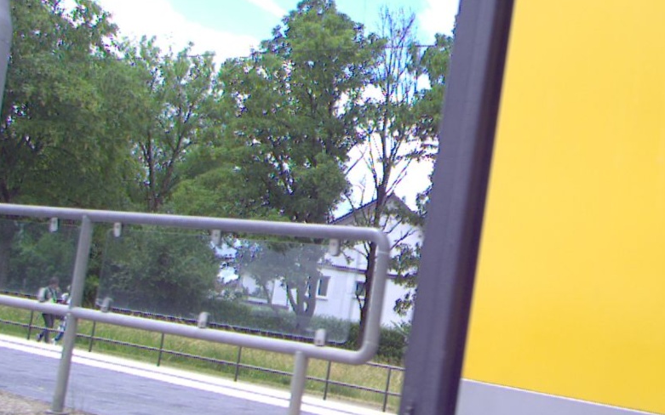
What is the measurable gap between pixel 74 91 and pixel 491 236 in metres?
30.6

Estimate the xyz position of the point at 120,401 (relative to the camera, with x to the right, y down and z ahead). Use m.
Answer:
(-1.15, 1.03, 4.73)

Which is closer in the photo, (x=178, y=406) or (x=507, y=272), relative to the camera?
(x=507, y=272)

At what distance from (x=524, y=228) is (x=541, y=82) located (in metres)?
0.44

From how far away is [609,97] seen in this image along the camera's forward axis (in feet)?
8.14

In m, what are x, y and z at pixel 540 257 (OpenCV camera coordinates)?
(0.64, 0.14, 2.53)

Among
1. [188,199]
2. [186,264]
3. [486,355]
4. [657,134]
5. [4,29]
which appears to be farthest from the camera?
[186,264]

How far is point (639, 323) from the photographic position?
230 cm

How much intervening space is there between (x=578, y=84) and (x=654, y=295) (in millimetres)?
676

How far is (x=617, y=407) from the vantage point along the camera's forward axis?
2277mm

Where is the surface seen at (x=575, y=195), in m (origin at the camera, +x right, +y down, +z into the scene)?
(0.74, -0.04, 2.50)

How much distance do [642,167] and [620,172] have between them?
7cm

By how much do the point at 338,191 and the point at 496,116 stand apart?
88.7 ft

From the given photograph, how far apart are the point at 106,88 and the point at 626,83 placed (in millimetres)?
31218

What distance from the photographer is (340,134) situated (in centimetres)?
3014

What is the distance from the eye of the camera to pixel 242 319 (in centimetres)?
4877

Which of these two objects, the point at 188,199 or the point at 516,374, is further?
the point at 188,199

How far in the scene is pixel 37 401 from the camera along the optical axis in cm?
426

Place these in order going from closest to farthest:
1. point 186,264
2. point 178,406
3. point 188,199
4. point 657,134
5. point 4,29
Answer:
point 657,134 → point 178,406 → point 4,29 → point 188,199 → point 186,264

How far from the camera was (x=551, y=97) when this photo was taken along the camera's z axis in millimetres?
2610

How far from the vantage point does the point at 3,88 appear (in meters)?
5.32

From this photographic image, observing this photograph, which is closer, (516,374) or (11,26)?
(516,374)

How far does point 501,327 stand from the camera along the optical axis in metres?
2.56
